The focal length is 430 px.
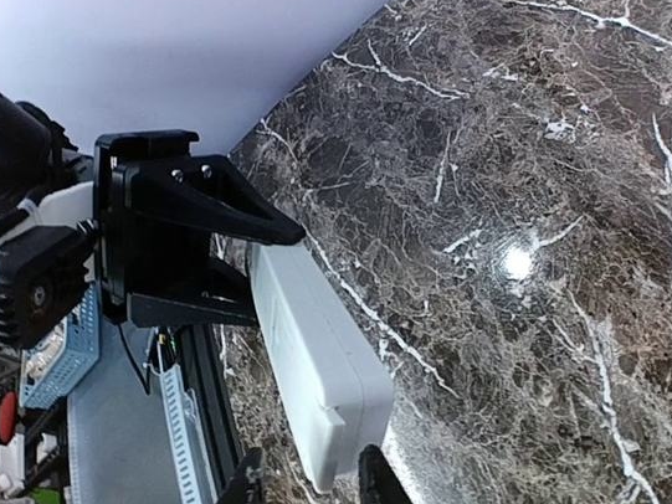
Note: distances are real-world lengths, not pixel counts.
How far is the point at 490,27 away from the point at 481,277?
0.317 meters

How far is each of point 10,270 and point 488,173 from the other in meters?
0.380

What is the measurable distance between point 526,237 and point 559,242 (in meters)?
0.031

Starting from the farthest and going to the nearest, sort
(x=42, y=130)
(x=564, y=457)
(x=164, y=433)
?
(x=164, y=433), (x=564, y=457), (x=42, y=130)

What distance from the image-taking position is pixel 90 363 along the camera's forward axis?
711 millimetres

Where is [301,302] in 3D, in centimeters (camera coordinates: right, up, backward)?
(-1.1, -1.6, -13.4)

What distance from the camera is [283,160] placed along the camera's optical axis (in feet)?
1.944

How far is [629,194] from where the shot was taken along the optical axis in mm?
292

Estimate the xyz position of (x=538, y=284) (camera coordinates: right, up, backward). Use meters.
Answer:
(0.164, -0.027, -0.317)

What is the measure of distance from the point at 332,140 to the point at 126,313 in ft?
1.306

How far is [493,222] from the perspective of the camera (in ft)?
1.192

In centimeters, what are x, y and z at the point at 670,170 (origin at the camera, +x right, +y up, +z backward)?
(27.7, 6.6, -27.4)

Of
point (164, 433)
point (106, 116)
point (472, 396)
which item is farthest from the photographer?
point (106, 116)

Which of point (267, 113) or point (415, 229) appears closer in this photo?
point (415, 229)

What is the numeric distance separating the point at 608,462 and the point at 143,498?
1.866 feet

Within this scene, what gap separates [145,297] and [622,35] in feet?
1.589

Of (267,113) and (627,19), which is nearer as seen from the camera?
(627,19)

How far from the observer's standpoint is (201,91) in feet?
2.119

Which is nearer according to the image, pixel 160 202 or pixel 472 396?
pixel 160 202

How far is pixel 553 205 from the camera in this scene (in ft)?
1.092

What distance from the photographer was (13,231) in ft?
0.440

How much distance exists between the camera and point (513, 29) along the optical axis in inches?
16.80

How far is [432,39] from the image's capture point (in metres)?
0.503
